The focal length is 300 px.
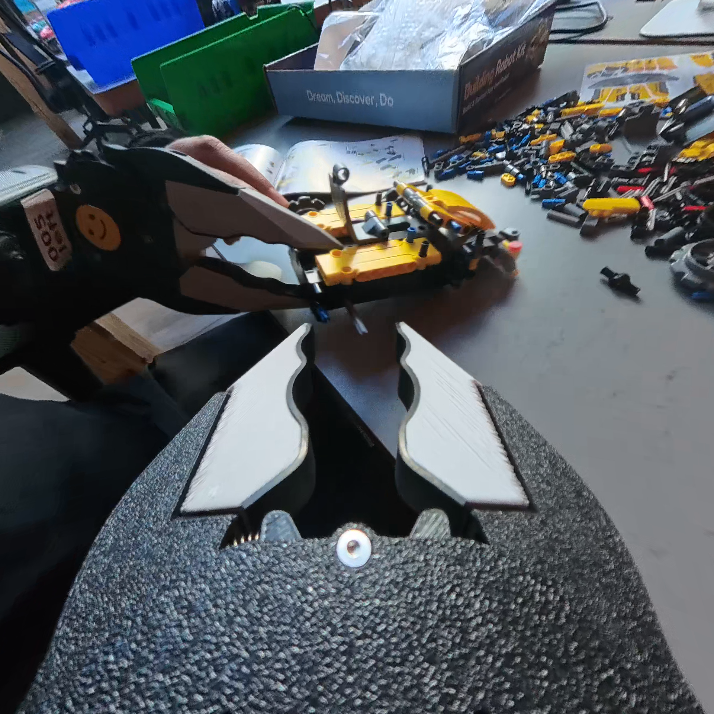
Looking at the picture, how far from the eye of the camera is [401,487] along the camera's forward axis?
0.257 feet

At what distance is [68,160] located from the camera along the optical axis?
162 millimetres

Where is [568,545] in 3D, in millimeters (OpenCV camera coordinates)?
(40, 35, 56)

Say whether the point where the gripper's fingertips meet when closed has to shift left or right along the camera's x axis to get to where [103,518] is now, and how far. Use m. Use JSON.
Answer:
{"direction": "left", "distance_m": 0.153}

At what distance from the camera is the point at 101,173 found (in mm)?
161

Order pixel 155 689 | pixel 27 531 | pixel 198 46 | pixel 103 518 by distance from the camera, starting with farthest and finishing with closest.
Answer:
pixel 198 46
pixel 103 518
pixel 27 531
pixel 155 689

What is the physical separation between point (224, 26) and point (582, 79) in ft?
2.13

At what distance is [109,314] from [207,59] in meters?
0.83

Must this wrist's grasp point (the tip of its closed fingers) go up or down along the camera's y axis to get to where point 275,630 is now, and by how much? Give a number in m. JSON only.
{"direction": "down", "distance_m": 0.053}

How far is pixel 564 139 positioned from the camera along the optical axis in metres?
0.30

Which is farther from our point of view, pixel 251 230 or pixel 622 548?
pixel 251 230

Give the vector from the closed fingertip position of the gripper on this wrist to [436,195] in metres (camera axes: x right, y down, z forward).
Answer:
(0.054, -0.094, 0.048)

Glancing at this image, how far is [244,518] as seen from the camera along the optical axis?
6.2 cm

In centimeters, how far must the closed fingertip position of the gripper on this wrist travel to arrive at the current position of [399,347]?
3.2

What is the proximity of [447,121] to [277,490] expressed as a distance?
409 millimetres

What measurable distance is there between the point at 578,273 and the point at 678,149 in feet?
0.57

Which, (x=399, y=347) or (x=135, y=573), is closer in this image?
(x=135, y=573)

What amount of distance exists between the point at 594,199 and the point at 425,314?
152 millimetres

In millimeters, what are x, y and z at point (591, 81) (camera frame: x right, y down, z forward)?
(278, -326, 355)

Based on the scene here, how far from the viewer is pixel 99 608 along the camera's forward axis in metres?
0.05

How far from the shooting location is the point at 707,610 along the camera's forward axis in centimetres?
10.6

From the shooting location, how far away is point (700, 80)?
307 mm

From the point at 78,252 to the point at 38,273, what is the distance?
4.8cm

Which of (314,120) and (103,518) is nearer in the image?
(103,518)

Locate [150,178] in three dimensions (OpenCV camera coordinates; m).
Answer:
(-0.113, -0.098, 0.164)

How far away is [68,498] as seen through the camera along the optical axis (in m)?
0.18

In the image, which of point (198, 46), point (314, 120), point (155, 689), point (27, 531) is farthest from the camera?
point (198, 46)
